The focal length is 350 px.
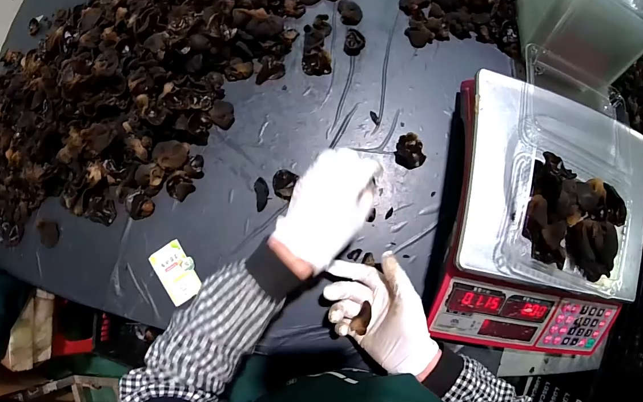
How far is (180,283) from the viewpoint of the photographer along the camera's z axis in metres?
0.442

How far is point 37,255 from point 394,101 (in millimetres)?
639

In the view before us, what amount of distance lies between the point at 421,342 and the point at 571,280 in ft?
0.628

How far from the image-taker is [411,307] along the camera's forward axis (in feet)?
1.140

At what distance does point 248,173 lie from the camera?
0.463 metres

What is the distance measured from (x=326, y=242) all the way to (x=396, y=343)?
133 mm

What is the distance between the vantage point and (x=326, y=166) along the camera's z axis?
0.361 m

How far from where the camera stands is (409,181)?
17.73 inches

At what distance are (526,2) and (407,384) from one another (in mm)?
518

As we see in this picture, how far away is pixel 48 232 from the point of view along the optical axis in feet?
1.480

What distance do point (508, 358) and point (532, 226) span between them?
0.713 ft

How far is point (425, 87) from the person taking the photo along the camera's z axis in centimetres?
46.9

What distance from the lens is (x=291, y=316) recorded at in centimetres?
43.5

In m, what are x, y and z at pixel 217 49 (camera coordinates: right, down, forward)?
(-0.136, -0.209, 0.436)

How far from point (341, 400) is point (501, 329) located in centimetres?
22.5

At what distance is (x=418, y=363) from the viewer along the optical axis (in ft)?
1.075

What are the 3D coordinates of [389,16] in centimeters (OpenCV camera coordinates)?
(11.7, -28.3, 48.8)

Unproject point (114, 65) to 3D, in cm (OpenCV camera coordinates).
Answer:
(-28.0, -19.1, 39.7)
